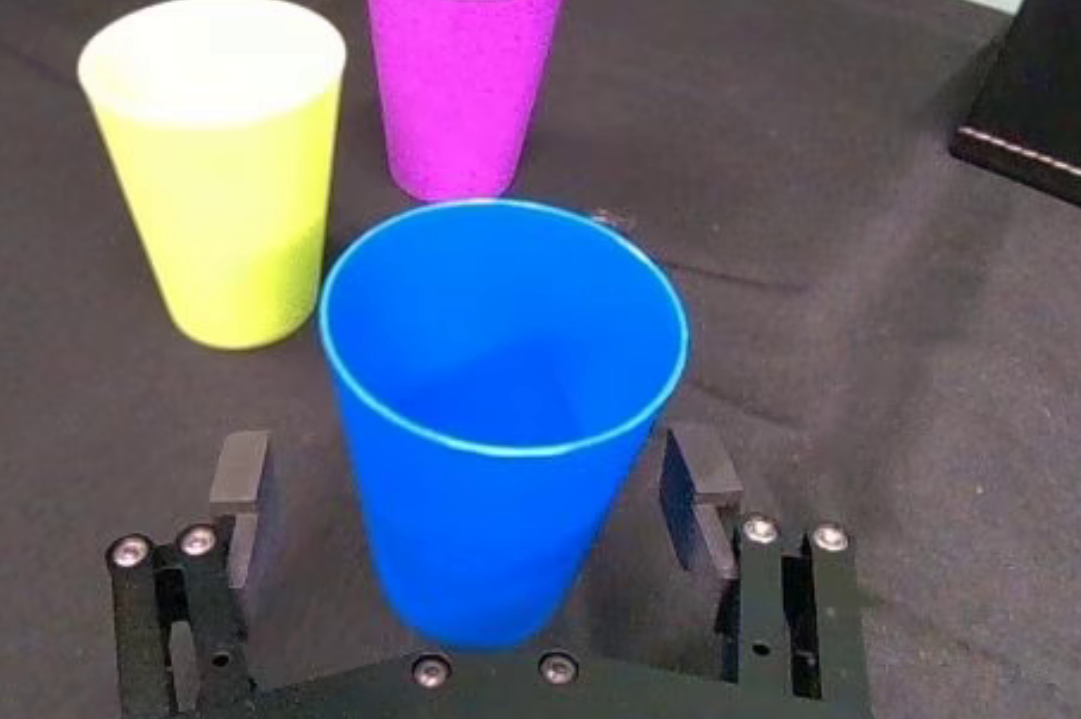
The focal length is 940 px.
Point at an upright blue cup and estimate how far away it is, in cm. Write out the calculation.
Location: (501, 391)
Endpoints: (376, 566), (567, 209)
Size in pixels = √((567 - 376)² + (566 - 209)²) = 405 px
True size ≈ 8.4 cm
Distance = focal length × true size / size in pixels = 940 × 8.4 / 405 = 19.5 cm
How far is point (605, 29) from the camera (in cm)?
42.1
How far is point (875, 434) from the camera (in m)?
0.250
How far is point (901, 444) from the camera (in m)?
0.248
